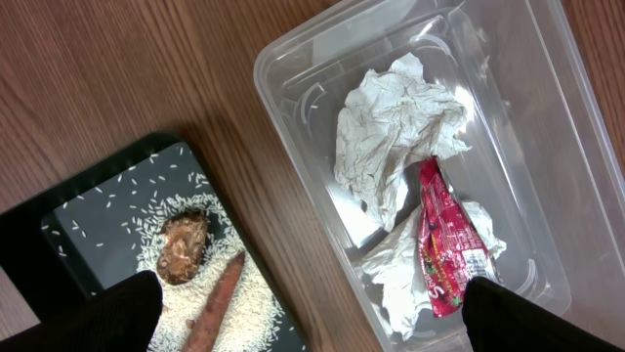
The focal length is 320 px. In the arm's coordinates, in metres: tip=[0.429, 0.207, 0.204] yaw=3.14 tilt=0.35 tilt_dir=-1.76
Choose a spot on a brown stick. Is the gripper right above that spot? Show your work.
Brown stick: at (202, 336)
Going straight down, the gripper lands at: (297, 186)
Offset right in the image ~ -0.087 m
Offset up in the image ~ -0.134 m
Image right, in the arm's axes = (cos(yaw), sin(yaw)) = (cos(3.14), sin(3.14)) = (-1.000, 0.002)
Image up, in the arm's axes = (-sin(yaw), cos(yaw)) = (-0.002, -1.000)
Move = offset right * image right + offset up * image up = -0.087 * (-1.000, 0.002) + (-0.134) * (-0.002, -1.000) = (0.087, 0.134) m
Target = tip + move = (0.429, 0.207) + (0.087, 0.134) = (0.516, 0.341) m
Length of the move = sqrt(0.087**2 + 0.134**2) = 0.160 m
Lined up (within 0.02 m)? 0.160 >= 0.02, so no
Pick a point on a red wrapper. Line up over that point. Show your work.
Red wrapper: at (454, 255)
Going straight down, the gripper lands at: (297, 186)
Offset right in the image ~ 0.134 m
Offset up in the image ~ -0.054 m
Image right, in the arm's axes = (cos(yaw), sin(yaw)) = (cos(3.14), sin(3.14)) = (-1.000, 0.002)
Image up, in the arm's axes = (-sin(yaw), cos(yaw)) = (-0.002, -1.000)
Move = offset right * image right + offset up * image up = 0.134 * (-1.000, 0.002) + (-0.054) * (-0.002, -1.000) = (-0.134, 0.054) m
Target = tip + move = (0.429, 0.207) + (-0.134, 0.054) = (0.295, 0.261) m
Length of the move = sqrt((-0.134)**2 + 0.054**2) = 0.144 m
Lined up before the move (within 0.02 m)? 0.144 >= 0.02, so no
